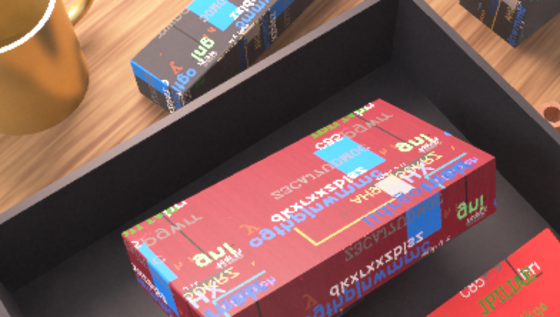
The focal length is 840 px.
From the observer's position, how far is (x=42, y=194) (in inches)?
17.89

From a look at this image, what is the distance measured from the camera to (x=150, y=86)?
1.818 feet

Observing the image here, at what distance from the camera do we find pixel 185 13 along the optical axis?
22.17 inches

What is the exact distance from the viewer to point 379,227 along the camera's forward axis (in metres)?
0.401

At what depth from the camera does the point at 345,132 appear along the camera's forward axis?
0.477 meters

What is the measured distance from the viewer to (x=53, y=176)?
547 mm

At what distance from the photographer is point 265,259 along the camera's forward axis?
396 millimetres

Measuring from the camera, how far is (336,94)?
1.861 ft
